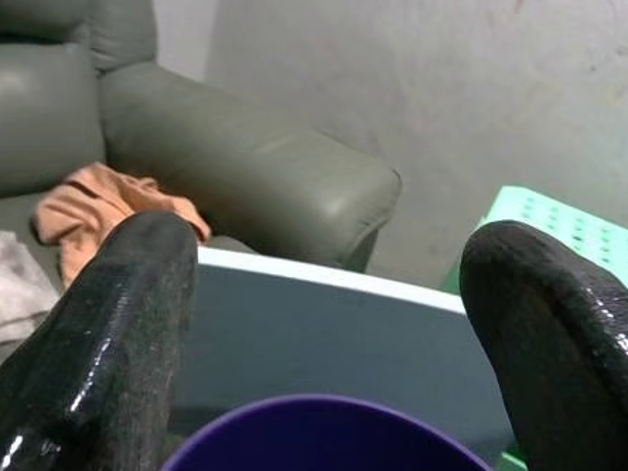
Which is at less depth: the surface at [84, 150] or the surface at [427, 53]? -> The surface at [84, 150] is closer.
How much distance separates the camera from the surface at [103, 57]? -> The surface at [103, 57] sits about 0.984 m away.
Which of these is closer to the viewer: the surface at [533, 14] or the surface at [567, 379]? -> Going with the surface at [567, 379].
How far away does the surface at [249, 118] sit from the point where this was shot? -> That's 0.930 m.
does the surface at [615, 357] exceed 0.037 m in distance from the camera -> yes
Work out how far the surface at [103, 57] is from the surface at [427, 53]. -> approx 0.626 m
